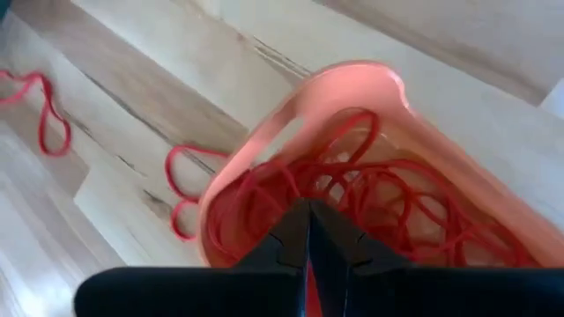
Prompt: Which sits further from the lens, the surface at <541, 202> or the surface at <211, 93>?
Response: surface at <211, 93>

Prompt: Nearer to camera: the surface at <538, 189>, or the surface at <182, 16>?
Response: surface at <538, 189>

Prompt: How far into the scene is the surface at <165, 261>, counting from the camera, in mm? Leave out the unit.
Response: 192

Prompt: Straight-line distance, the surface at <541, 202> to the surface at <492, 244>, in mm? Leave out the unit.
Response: 28

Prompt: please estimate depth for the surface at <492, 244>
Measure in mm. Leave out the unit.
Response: 129

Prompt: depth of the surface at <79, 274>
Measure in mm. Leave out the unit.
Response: 218

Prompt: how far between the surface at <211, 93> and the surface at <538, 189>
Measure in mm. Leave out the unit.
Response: 185

